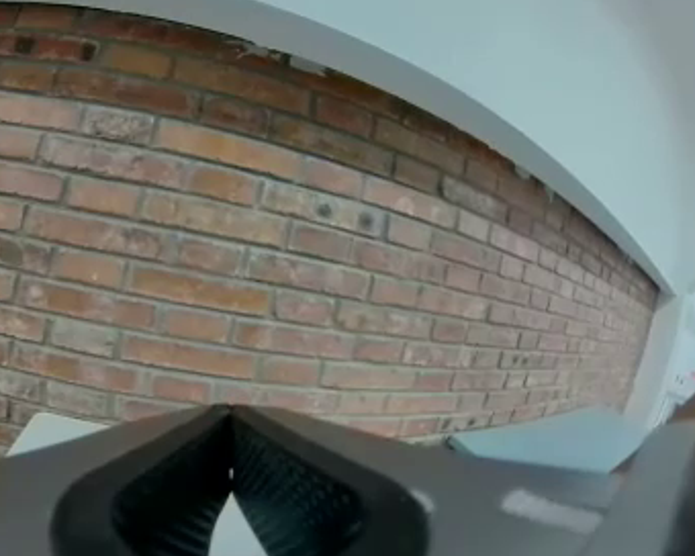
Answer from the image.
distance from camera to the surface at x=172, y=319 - 0.43 m
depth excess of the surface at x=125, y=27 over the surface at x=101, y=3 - 0.07 m
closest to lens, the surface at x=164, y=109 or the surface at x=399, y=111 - the surface at x=164, y=109
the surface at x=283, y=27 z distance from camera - 0.35 m
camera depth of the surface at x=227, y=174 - 0.44 m
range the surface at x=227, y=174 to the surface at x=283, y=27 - 0.23 m
